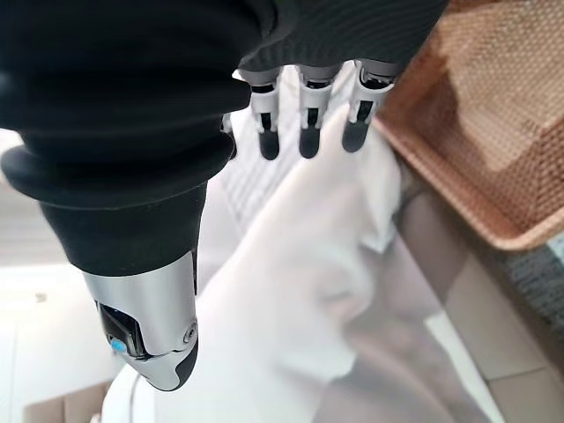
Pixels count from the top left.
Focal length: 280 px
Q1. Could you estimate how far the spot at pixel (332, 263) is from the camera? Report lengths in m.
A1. 0.325

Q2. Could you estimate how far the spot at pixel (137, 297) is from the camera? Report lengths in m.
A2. 0.073

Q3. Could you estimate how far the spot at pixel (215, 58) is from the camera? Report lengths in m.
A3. 0.057

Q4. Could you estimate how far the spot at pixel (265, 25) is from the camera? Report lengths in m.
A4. 0.061

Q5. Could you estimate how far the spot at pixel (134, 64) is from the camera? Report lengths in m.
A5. 0.048

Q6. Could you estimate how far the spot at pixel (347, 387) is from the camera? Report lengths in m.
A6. 0.282

